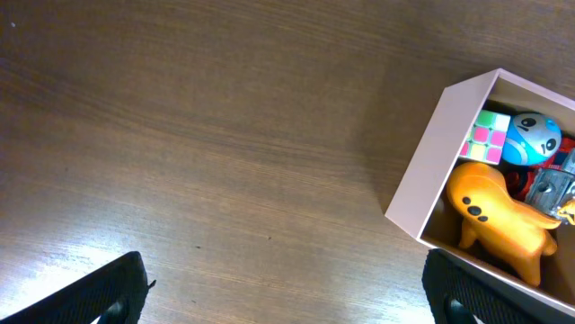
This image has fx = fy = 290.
[request] From fingertips to the orange toy animal, what's the distance? [centimetres] Just the number.
[reply] 33.2
[request] What is the forward (approach-axis) distance from the jaw tips to the blue ball? [centimetres] Just the number.
[reply] 23.5
[request] At what distance from the camera does the pastel puzzle cube appear? [centimetres] Just the number.
[reply] 32.9
[request] If the gripper were to line up with the blue ball, would it shift left or right?
[reply] right
